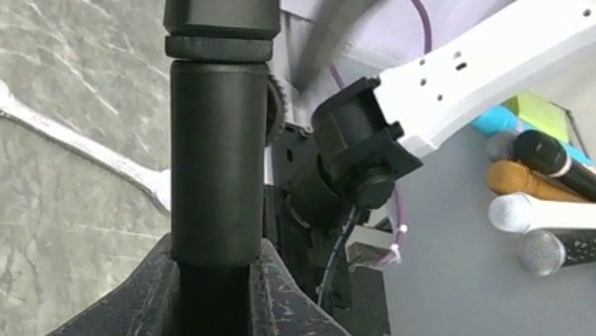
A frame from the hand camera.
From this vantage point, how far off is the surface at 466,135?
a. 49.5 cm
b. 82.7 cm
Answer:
b
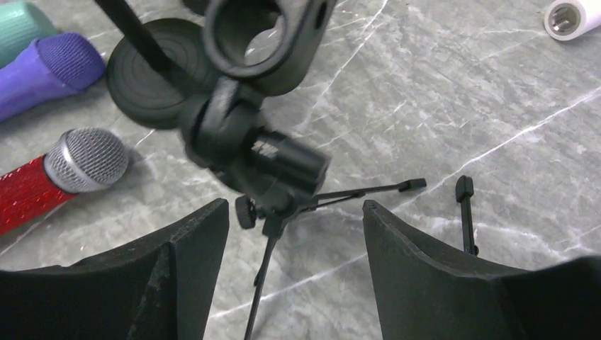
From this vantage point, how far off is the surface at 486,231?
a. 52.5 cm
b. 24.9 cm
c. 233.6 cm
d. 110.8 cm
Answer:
b
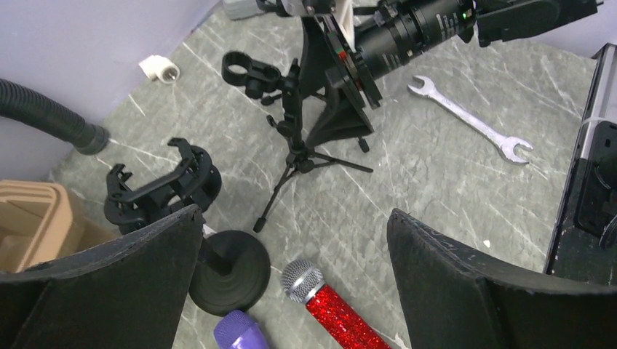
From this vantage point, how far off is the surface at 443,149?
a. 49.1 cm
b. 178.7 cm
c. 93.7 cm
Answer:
a
